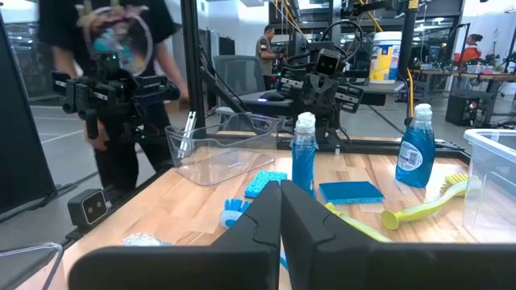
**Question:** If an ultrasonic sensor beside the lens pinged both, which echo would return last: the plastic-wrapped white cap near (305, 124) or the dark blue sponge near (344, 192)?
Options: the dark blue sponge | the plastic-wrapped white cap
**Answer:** the dark blue sponge

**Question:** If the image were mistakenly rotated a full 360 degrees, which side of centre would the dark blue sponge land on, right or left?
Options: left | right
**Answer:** right

